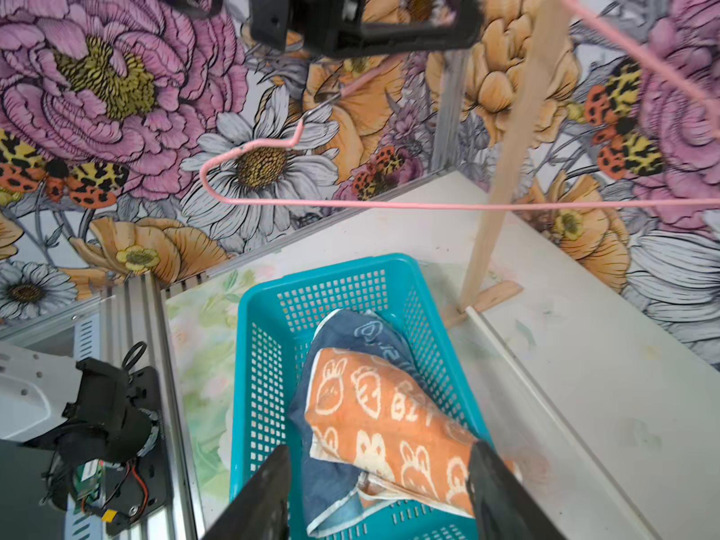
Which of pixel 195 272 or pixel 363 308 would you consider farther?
pixel 195 272

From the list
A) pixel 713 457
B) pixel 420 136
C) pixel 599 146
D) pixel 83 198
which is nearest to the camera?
pixel 713 457

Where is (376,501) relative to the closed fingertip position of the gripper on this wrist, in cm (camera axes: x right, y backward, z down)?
(1.3, -25.0, 19.8)

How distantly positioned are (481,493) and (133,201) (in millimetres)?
635

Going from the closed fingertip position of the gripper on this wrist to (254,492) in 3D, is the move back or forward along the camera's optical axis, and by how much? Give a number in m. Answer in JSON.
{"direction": "back", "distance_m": 0.020}

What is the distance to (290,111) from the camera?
55.8cm

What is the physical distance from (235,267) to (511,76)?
62.8 centimetres

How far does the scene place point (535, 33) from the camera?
9.00 inches

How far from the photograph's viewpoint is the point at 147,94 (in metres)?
0.459

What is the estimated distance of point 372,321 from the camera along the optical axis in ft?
1.541

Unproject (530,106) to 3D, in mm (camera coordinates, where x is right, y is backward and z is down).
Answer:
(150, -260, -133)

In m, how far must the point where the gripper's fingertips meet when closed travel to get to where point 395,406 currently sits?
0.226

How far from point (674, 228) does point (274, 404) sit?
0.611 meters

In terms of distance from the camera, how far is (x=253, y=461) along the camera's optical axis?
321mm

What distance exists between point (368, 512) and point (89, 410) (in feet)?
1.032

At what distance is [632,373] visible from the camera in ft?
1.374

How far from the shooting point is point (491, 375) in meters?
0.437

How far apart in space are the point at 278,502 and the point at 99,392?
0.375 metres

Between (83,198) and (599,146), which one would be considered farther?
(83,198)

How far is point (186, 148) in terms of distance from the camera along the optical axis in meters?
0.523

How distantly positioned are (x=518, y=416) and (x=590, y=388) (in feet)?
0.394

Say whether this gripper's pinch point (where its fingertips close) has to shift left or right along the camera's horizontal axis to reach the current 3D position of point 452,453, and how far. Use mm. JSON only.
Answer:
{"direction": "right", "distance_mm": 72}

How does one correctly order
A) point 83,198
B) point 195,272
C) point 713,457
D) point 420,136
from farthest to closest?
point 420,136 > point 195,272 > point 83,198 > point 713,457

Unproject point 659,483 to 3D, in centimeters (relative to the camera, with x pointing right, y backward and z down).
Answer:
(37.0, -33.6, 24.4)

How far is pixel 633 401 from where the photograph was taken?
1.295 ft

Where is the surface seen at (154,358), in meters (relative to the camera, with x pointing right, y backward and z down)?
(-0.327, -0.503, 0.134)
